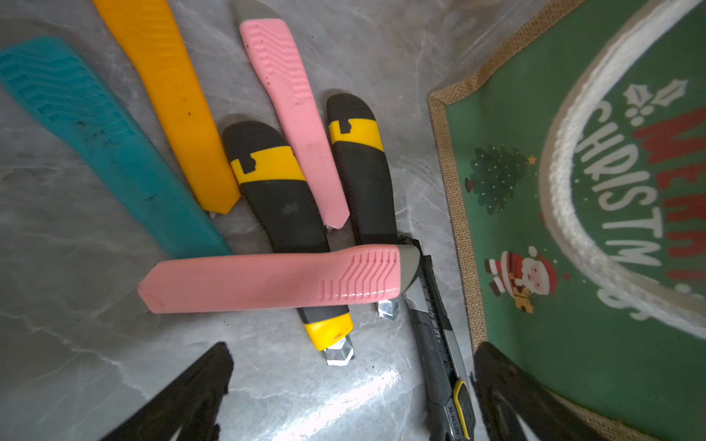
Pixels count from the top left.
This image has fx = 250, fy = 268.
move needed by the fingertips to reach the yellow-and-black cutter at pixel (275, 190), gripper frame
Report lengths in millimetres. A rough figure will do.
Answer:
47 mm left / 33 mm up / 83 mm forward
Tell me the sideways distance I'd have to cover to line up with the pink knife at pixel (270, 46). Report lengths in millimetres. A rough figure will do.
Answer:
55 mm left
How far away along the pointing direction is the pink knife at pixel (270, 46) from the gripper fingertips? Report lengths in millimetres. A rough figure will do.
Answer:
around 138 mm
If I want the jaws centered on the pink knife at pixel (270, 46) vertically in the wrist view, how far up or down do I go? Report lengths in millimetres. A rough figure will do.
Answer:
110 mm up
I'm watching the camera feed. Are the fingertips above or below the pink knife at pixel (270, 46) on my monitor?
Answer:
below
